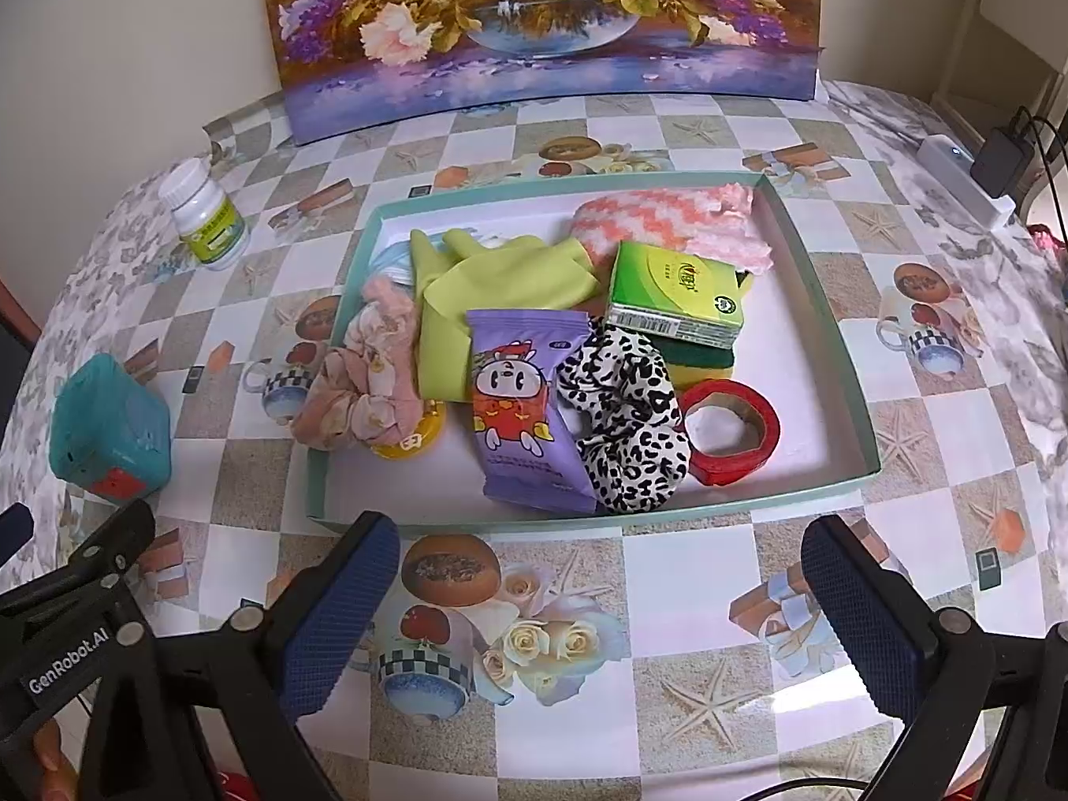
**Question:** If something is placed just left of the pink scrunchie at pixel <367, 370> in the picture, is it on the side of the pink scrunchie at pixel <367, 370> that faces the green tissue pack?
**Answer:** no

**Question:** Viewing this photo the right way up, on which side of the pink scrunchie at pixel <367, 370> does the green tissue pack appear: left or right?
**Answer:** right

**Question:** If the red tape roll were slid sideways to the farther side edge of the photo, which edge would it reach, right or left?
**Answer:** left

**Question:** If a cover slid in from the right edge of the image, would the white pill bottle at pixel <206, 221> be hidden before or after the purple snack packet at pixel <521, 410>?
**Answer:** after

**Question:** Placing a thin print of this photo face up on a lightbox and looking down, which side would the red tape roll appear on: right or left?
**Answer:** right

